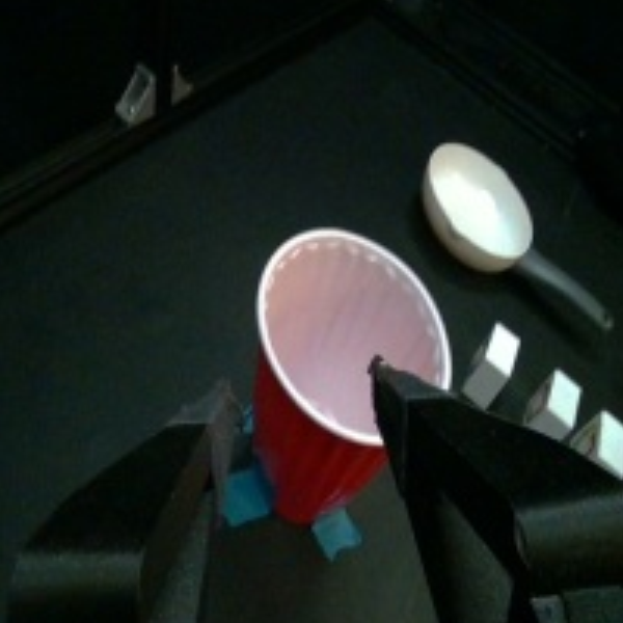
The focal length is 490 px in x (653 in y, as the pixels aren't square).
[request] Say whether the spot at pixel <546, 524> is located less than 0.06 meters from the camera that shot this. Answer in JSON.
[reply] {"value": false}
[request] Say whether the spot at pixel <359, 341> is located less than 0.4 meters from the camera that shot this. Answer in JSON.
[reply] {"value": true}
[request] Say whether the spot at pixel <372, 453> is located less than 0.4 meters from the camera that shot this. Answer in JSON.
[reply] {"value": true}
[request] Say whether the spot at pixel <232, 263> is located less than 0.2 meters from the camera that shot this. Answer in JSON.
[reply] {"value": false}
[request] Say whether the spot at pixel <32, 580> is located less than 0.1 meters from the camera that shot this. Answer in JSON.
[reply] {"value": true}
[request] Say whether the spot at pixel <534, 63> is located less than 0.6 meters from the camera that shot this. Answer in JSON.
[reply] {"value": false}
